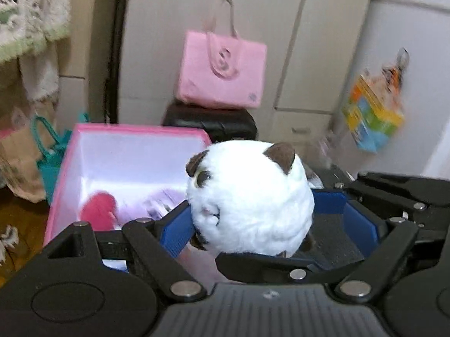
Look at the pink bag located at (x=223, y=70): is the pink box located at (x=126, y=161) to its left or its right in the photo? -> left
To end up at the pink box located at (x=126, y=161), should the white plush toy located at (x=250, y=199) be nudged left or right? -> left
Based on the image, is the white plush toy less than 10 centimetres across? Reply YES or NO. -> YES
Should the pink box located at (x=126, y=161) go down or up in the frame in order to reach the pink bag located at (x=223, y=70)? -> up
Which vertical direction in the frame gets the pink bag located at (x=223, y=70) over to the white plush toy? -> down
